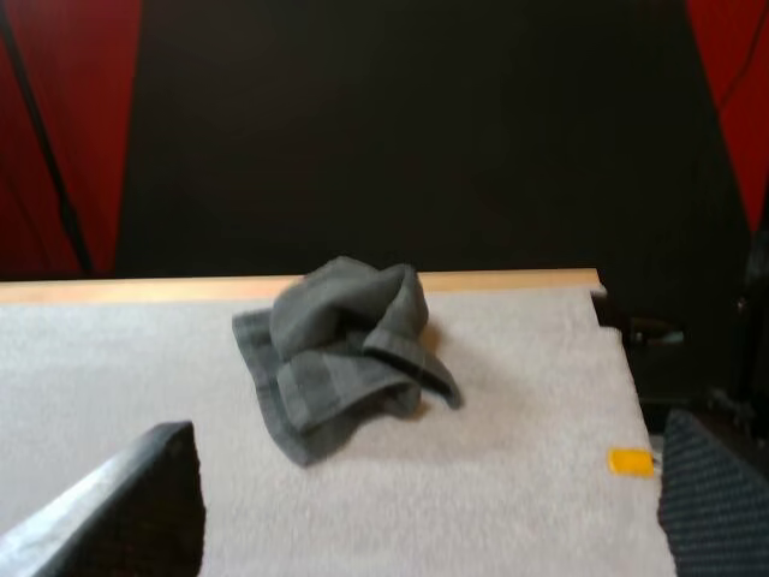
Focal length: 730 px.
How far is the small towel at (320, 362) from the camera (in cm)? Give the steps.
Real size ≈ 18.8 cm
Edge pixels: (256, 387), (427, 321)
Size in the image = √((427 − 256)² + (387 − 321)²) = 183 px
Distance from the camera = focal length × real size ÷ size in the image = 730 × 18.8 ÷ 183 = 75.0 cm
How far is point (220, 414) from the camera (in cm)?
72.2
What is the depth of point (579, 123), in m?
1.260
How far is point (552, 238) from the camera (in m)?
1.383
